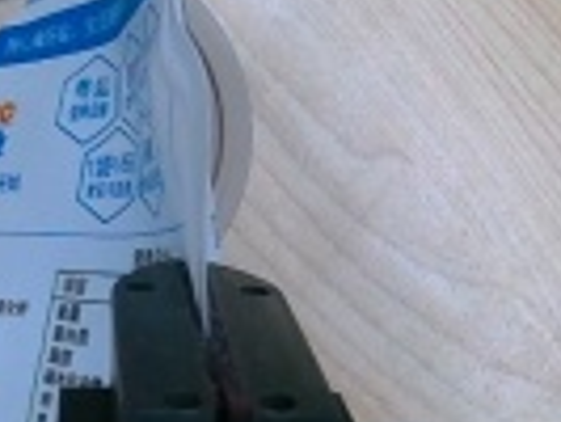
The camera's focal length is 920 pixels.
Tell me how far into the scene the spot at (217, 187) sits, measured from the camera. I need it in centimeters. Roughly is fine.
19 centimeters from the camera.
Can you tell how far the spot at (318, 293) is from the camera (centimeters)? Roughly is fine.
About 29 centimeters.
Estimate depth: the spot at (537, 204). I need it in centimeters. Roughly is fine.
31 centimeters.
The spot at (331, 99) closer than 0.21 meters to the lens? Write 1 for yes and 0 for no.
0
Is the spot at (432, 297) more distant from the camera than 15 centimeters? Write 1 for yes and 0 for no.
1
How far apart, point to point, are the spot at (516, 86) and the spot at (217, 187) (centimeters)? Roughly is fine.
Estimated: 15 centimeters.
